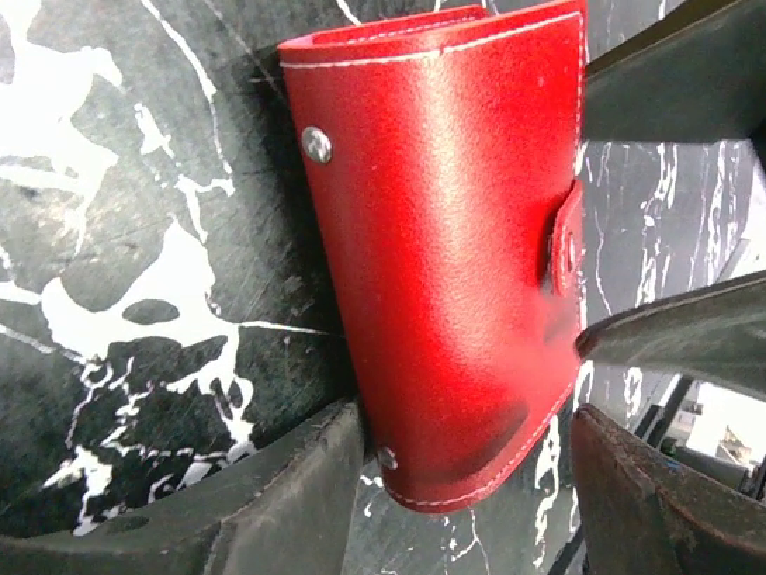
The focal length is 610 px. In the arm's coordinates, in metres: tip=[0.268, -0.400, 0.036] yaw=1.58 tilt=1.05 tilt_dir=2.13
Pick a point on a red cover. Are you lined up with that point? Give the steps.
Red cover: at (436, 97)
Spot straight below the gripper: (462, 415)
Error right in the picture ~ -0.020 m
Error up in the picture ~ 0.073 m
Picture right, in the arm's axes = (cos(yaw), sin(yaw)) = (cos(1.58), sin(1.58)) = (-0.009, 1.000)
Picture up, in the arm's axes = (-sin(yaw), cos(yaw)) = (-1.000, -0.009)
Move = error right * picture right + error up * picture up = -0.020 * (-0.009, 1.000) + 0.073 * (-1.000, -0.009) = (-0.073, -0.021) m
Goal = tip + move = (0.268, -0.400) + (-0.073, -0.021) = (0.195, -0.421) m
Distance to move = sqrt((-0.073)**2 + (-0.021)**2) = 0.076 m
Lined up (within 0.02 m)? 0.076 >= 0.02, so no
